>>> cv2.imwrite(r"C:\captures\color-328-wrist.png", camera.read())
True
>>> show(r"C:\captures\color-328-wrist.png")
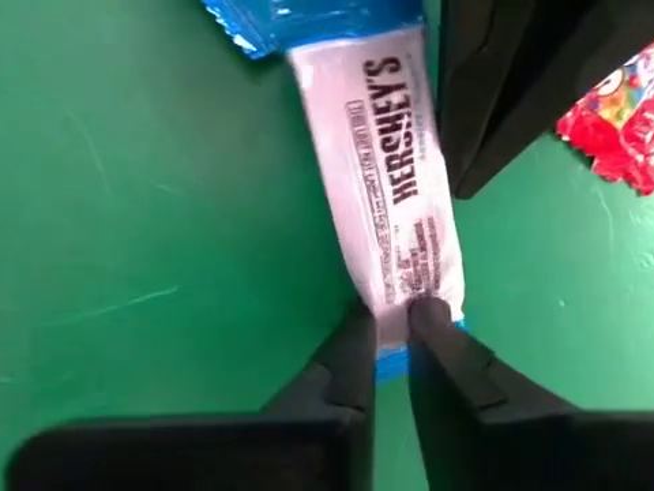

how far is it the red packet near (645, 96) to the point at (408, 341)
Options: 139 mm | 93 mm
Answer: 93 mm
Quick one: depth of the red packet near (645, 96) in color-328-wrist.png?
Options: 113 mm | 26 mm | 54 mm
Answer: 113 mm
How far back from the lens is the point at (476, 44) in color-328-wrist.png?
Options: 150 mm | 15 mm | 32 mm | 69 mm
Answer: 69 mm
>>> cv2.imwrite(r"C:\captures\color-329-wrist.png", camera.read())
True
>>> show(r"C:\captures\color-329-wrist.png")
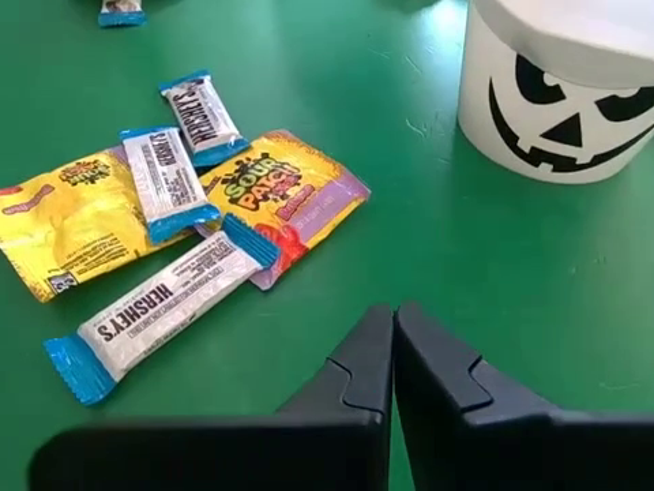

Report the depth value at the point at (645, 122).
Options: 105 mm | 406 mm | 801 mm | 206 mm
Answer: 206 mm
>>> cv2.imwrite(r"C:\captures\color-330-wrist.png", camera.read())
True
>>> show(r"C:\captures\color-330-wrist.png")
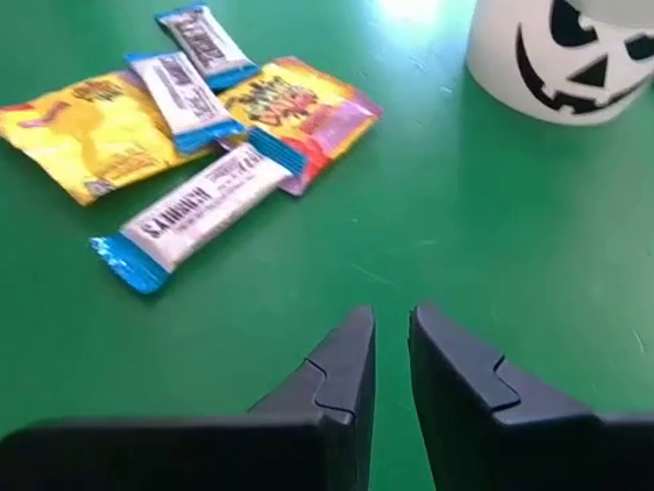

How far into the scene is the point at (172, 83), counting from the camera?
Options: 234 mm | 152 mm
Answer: 234 mm
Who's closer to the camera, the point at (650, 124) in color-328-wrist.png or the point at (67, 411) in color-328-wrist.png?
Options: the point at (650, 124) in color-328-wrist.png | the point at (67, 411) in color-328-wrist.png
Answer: the point at (67, 411) in color-328-wrist.png
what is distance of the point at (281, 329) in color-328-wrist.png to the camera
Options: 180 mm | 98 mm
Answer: 98 mm
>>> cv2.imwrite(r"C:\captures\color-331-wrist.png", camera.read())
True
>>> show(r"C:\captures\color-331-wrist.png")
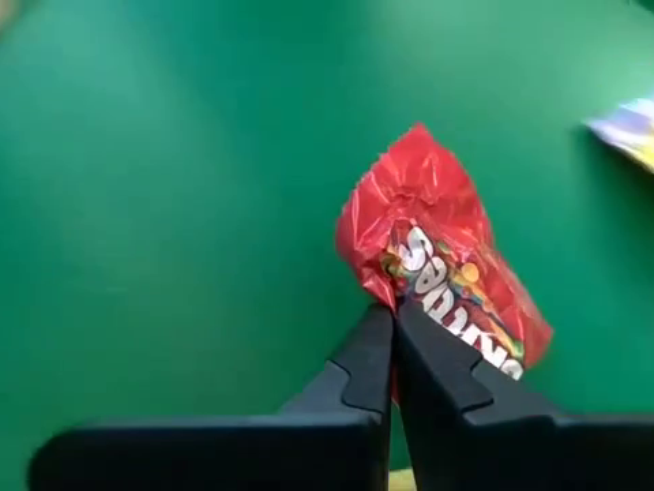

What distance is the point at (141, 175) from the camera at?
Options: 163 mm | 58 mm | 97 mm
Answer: 163 mm
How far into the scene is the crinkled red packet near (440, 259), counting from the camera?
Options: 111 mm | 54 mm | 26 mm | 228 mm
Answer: 111 mm
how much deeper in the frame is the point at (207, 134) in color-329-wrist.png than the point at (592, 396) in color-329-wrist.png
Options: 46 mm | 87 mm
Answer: 87 mm
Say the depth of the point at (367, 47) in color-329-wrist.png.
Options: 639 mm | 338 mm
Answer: 338 mm
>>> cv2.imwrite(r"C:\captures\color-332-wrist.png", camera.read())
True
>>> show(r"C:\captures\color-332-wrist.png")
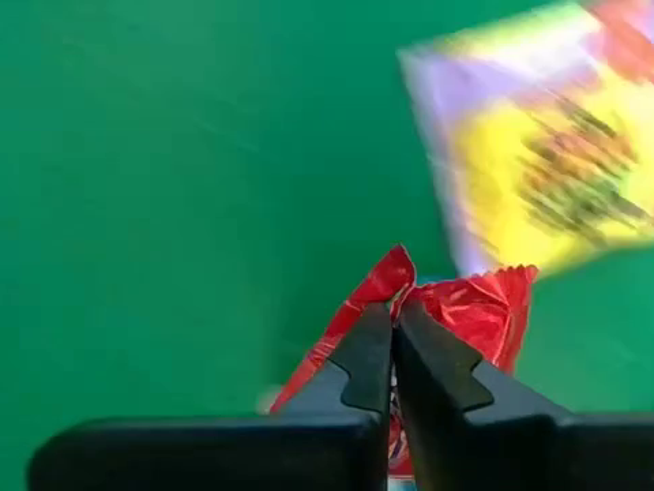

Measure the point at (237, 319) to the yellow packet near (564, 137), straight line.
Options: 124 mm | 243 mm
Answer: 124 mm
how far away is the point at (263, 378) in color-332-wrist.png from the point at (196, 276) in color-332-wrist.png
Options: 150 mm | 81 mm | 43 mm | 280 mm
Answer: 43 mm
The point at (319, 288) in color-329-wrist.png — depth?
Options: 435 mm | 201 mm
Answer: 201 mm
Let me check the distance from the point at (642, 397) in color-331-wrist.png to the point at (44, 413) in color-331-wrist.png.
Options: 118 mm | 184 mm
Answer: 184 mm
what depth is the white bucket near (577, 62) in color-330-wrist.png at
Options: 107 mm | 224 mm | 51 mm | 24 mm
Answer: 224 mm
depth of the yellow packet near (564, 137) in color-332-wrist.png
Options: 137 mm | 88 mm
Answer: 137 mm
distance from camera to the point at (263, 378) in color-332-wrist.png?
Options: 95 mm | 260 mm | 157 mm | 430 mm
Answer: 157 mm
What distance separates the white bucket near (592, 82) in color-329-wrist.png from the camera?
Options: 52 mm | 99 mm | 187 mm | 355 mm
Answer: 187 mm
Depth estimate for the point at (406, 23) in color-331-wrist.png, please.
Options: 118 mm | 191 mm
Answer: 191 mm
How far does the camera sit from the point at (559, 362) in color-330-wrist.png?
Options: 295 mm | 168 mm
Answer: 168 mm
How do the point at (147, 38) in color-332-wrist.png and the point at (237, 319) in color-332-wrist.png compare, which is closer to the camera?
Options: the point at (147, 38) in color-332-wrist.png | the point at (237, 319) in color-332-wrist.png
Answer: the point at (147, 38) in color-332-wrist.png
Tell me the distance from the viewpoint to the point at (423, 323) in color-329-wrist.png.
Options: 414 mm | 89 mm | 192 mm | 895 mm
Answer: 89 mm
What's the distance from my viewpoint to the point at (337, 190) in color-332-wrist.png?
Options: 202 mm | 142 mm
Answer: 142 mm
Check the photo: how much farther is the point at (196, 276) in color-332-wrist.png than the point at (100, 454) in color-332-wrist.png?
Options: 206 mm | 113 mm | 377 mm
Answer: 113 mm
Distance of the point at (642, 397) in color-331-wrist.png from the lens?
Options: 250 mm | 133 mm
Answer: 133 mm
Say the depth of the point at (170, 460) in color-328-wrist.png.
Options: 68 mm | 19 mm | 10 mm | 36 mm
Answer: 36 mm
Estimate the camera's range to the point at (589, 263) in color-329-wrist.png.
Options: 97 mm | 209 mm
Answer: 209 mm
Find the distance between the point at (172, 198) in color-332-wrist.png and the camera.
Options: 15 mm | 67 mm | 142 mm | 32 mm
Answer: 142 mm
